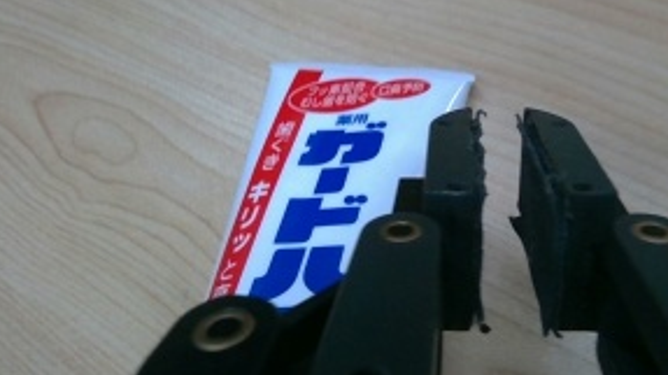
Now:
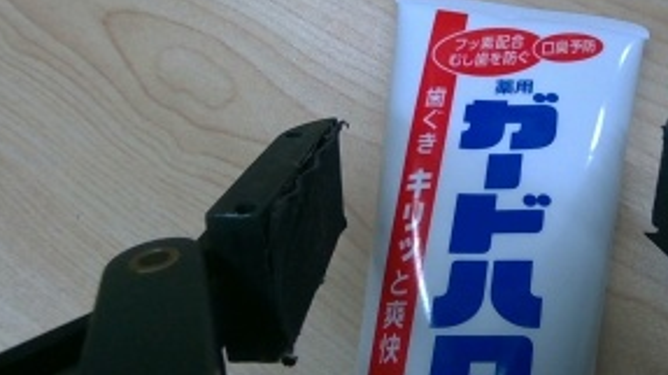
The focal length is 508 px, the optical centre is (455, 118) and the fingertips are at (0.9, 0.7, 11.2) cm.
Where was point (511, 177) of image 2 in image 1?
[337, 183]
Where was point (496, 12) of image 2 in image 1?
[350, 69]
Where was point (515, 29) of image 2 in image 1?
[359, 78]
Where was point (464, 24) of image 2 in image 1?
[318, 77]
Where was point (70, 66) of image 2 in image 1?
out of view
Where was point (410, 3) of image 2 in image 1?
[281, 67]
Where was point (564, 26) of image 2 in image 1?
[401, 75]
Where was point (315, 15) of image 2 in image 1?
[210, 86]
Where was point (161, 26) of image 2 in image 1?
[82, 103]
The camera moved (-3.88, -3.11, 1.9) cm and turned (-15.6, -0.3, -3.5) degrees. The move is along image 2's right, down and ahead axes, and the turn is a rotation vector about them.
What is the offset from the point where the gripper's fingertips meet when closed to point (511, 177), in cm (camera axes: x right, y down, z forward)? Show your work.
Match in image 1: (337, 183)
Lens distortion: small
With the camera's turn undone = (337, 183) rotated by (15.6, 0.3, 3.5) degrees = (340, 37)
Shift in x = 340 − 511 = -171 px
Pixels from centre = 340 − 455 = -115 px
Depth = (focal length × move right − pixels from centre × move ahead) / shift = (508 × (-3.88) − (-115) × 1.9) / (-171) = (-1971.04 − (-218.5)) / (-171) = -1752.54 / (-171) = 10.2 cm
Right of the camera = (x − centre x) × depth / focal length = (511 − 455) × 10.2 / 508 = 1.1 cm
Down from the camera = (y − centre y) × depth / focal length = (177 − 118) × 10.2 / 508 = 1.2 cm
Offset = (right, down, depth) − fingertips = (1.1, 1.2, 10.2) − (0.9, 0.7, 11.2) = (0.2, 0.5, -1.0) cm
Between the fingers? yes
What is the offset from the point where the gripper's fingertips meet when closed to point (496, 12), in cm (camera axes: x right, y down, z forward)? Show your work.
Match in image 1: (350, 69)
Lens distortion: small
With the camera's turn undone = (350, 69) rotated by (15.6, 0.3, 3.5) degrees = (354, -85)
Shift in x = 354 − 496 = -142 px
Pixels from centre = 354 − 455 = -101 px
Depth = (focal length × move right − pixels from centre × move ahead) / shift = (508 × (-3.88) − (-101) × 1.9) / (-142) = (-1971.04 − (-191.9)) / (-142) = -1779.14 / (-142) = 12.5 cm
Right of the camera = (x − centre x) × depth / focal length = (496 − 455) × 12.5 / 508 = 1.0 cm
Down from the camera = (y − centre y) × depth / focal length = (12 − 118) × 12.5 / 508 = -2.6 cm
Offset = (right, down, depth) − fingertips = (1.0, -2.6, 12.5) − (0.9, 0.7, 11.2) = (0.1, -3.3, 1.3) cm
Between the fingers? no
